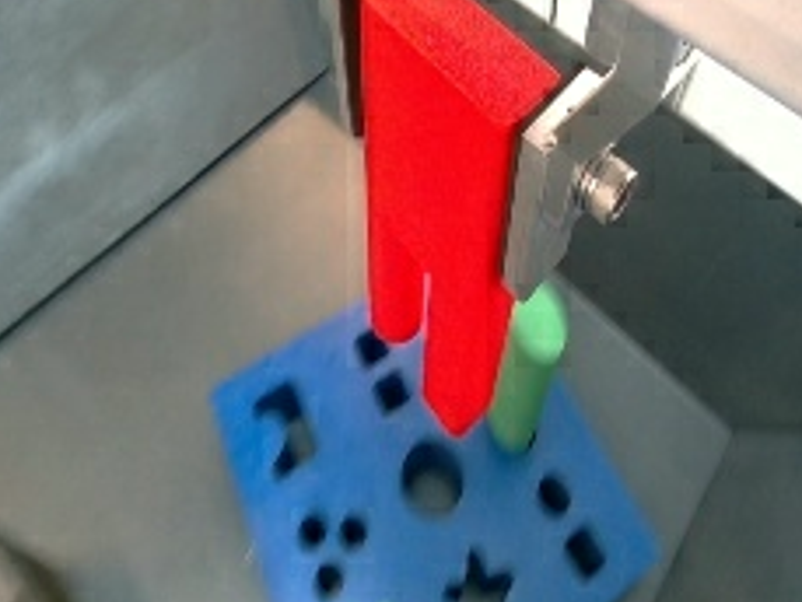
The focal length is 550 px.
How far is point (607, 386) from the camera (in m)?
0.456
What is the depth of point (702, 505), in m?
0.409
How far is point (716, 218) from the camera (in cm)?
38.2
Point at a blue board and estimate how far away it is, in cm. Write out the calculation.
Position in the image: (355, 498)
Opposite edges: (270, 600), (583, 421)
Apparent span = sqrt((583 - 270)^2 + (600 - 421)^2) = 361 px
Actual span: about 22.8 cm
Depth = focal length * actual span / apparent span = 550 * 22.8 / 361 = 34.7 cm
